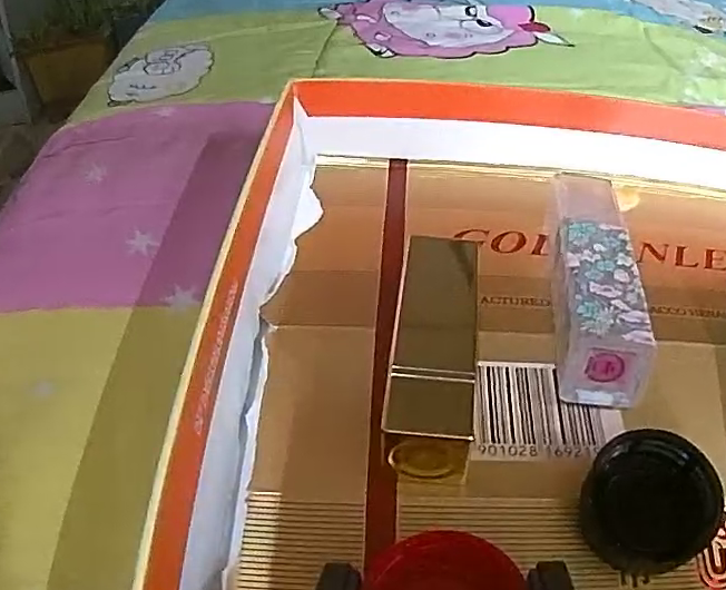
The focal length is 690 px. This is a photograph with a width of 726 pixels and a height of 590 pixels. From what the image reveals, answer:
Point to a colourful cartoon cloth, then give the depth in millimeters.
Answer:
[33, 342], 178 millimeters

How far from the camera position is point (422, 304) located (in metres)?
0.154

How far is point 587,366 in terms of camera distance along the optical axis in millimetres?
145

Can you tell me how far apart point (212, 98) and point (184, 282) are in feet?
0.410

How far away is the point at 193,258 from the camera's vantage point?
20.3 cm

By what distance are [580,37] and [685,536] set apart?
0.307m

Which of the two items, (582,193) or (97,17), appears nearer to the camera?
(582,193)

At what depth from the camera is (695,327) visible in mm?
174

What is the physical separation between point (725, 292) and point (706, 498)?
0.088 metres

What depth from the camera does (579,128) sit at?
0.731 feet

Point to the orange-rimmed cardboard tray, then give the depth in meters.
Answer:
[679,119], 0.216 meters

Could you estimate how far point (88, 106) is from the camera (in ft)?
0.968

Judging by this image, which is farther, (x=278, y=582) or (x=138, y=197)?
(x=138, y=197)

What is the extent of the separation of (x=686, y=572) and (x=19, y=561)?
0.145m

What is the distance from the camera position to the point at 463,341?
14.5 cm

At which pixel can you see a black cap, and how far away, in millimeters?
(651, 498), 123 millimeters

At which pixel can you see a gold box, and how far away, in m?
[434, 336], 0.146 m

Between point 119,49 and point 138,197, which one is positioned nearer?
point 138,197

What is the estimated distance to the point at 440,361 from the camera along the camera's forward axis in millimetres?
141

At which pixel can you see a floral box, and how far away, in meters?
(601, 308), 0.147 meters

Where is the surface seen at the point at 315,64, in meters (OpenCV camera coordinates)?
(-0.024, -0.111, 0.315)

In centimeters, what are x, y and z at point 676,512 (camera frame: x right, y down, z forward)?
(6.2, 4.2, 12.1)
